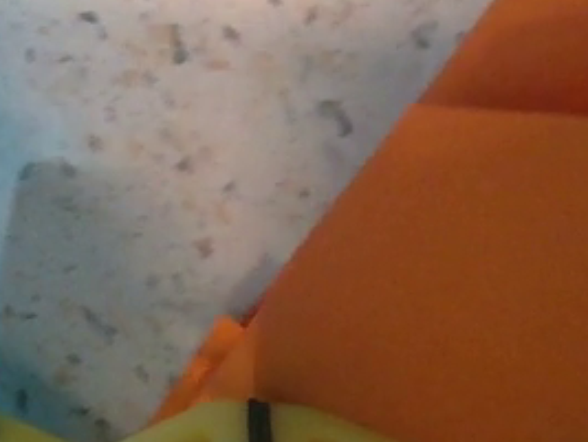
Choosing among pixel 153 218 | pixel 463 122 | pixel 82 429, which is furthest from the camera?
pixel 82 429

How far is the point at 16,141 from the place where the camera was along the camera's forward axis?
120mm

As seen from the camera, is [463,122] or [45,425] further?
[45,425]

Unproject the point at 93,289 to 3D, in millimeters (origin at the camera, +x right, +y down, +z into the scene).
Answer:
(-28, 9, 120)

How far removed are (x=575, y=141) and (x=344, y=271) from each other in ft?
0.088

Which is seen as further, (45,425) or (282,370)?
(45,425)

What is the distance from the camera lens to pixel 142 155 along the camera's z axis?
10.7 centimetres

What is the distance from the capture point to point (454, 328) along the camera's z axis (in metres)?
0.081

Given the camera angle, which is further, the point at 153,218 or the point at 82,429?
the point at 82,429

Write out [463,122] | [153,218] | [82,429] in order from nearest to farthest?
[463,122], [153,218], [82,429]

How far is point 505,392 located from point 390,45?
0.112ft

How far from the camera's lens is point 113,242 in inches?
4.53

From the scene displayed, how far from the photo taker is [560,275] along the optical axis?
7.4 centimetres

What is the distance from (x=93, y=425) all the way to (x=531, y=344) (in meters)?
0.075

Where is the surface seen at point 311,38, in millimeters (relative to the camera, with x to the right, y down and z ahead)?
(2, -19, 89)

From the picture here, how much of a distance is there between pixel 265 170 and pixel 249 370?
0.073 feet

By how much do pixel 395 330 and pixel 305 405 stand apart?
16 mm

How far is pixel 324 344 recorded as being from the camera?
0.296 feet

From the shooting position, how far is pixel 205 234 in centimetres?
10.5

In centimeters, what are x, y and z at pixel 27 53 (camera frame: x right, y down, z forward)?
(-3.6, -2.3, 11.3)

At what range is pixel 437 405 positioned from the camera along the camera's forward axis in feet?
0.277

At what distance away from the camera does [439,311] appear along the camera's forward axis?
0.081 meters

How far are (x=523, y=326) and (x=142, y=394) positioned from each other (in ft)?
0.203
